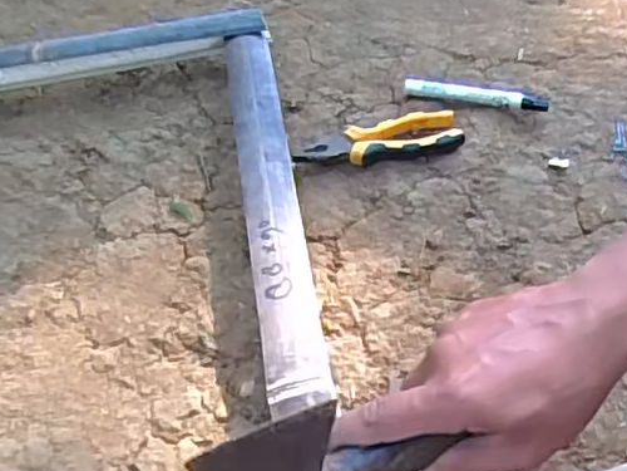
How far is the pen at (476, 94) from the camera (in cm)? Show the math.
Edge pixels: (403, 89), (549, 104)
Actual size across the view ≈ 14.4 cm
Apparent size = √((549 − 403)² + (104 − 89)²) = 147 px
Focal length ≈ 760 px
Depth = focal length × actual size / apparent size = 760 × 14.4 / 147 = 74.4 cm
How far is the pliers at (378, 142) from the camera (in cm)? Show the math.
Edge pixels: (292, 158), (464, 132)
Actual size across the view ≈ 16.1 cm
Apparent size = √((464 − 292)² + (158 − 132)²) = 174 px
Depth = focal length × actual size / apparent size = 760 × 16.1 / 174 = 70.3 cm
